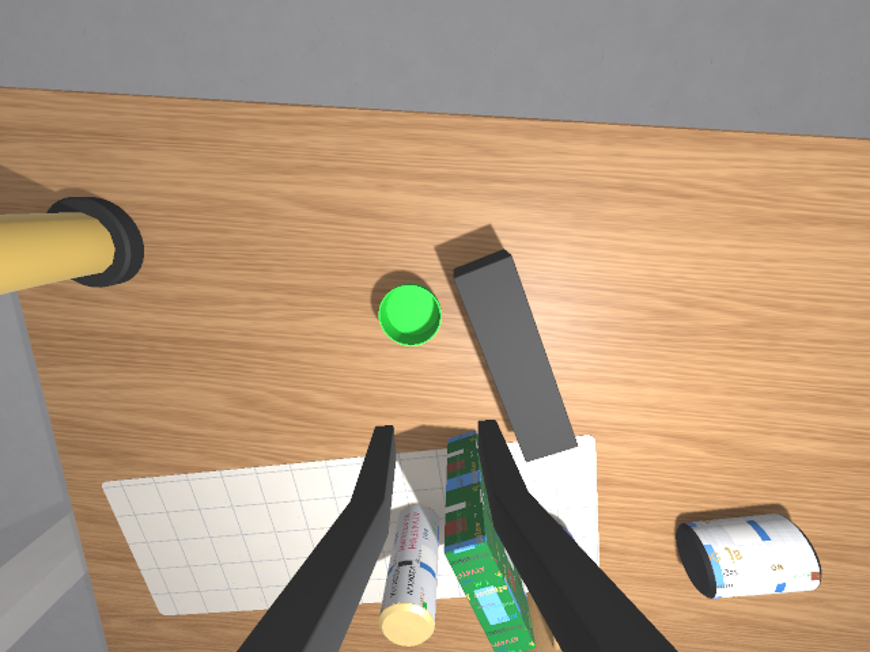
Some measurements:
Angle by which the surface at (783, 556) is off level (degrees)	43
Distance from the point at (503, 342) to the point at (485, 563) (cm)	18
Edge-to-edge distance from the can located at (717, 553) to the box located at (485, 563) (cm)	19
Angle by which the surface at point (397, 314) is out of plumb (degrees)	90
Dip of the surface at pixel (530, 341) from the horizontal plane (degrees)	0
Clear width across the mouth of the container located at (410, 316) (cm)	6
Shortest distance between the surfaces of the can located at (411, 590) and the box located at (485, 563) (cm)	5
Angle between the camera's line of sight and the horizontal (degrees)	73
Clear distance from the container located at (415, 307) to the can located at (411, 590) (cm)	22
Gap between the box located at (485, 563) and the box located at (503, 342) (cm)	4
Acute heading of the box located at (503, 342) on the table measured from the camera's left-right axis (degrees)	68
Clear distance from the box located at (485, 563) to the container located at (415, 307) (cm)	13
